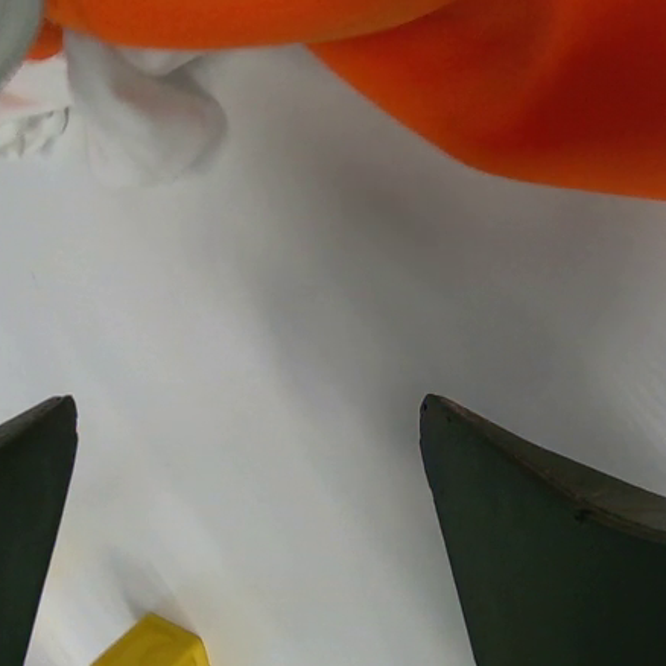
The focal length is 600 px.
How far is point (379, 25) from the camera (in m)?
0.118
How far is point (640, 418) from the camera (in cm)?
17.5
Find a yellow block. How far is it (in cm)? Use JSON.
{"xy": [158, 662], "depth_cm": 38.4}
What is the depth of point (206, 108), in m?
0.223
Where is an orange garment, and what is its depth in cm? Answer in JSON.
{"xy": [584, 79], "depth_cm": 13.5}
